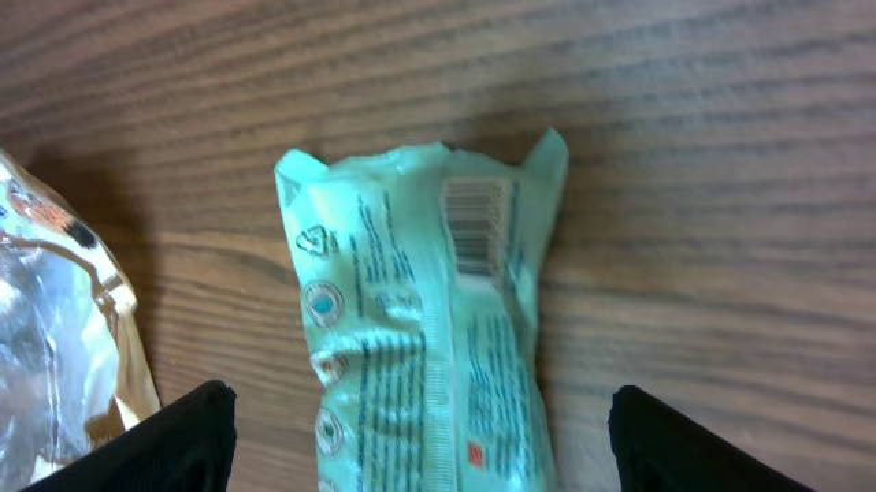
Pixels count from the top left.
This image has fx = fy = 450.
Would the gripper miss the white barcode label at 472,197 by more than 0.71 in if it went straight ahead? yes
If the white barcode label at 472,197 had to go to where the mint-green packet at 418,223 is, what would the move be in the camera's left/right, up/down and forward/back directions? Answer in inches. left by 0.5 in / down by 0.3 in / forward by 0.1 in
